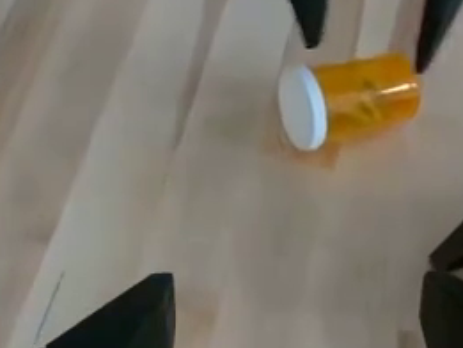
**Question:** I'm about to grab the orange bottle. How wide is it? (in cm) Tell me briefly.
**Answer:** Around 4.0 cm across.

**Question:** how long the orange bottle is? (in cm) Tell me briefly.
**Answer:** I'd put the orange bottle at 7.5 cm.

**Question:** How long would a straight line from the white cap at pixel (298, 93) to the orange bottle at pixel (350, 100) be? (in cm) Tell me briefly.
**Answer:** Somewhere around 2.7 cm.

